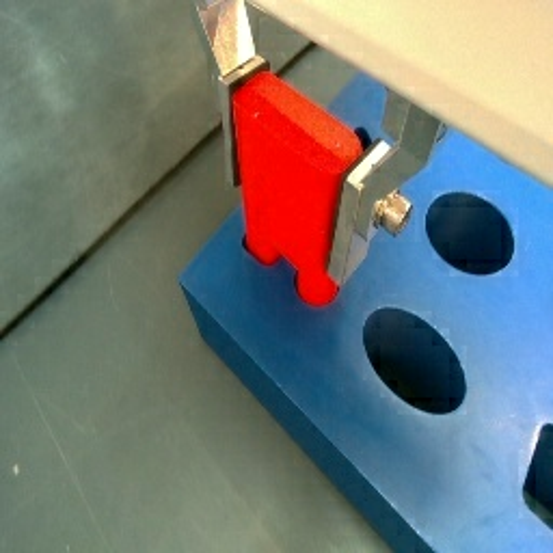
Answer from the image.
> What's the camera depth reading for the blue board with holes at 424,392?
18.2 cm
